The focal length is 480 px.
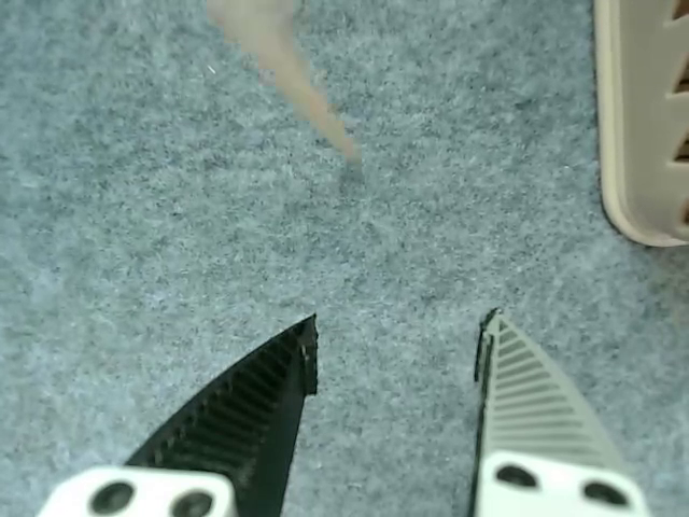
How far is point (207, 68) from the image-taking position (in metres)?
0.141

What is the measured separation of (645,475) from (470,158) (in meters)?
0.118

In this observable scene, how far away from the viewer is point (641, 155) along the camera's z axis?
4.97 inches

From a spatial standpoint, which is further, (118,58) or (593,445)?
(118,58)

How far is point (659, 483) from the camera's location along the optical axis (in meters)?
0.158

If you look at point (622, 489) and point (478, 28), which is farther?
point (478, 28)

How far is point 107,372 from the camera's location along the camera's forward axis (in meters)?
0.162

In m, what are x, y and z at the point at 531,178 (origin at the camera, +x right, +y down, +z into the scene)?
(0.055, -0.024, 0.143)

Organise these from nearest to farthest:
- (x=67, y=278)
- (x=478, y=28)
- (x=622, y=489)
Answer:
(x=622, y=489)
(x=478, y=28)
(x=67, y=278)

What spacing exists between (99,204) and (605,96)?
0.497 feet

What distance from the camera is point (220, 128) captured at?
5.70 inches

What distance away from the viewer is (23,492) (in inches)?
6.77

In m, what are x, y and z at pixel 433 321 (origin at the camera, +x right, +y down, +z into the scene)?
(0.028, 0.020, 0.153)

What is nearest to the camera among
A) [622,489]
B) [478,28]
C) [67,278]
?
[622,489]

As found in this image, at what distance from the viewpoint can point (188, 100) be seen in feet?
0.471

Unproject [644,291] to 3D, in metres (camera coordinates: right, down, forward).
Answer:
(0.091, 0.010, 0.147)

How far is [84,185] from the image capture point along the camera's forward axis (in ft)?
0.493

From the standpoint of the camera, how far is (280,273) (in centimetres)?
15.2

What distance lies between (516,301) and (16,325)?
0.530ft

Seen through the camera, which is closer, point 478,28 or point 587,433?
point 587,433

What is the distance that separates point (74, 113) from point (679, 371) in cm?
20.1

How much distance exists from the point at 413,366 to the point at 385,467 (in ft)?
0.120

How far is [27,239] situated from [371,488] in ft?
0.452
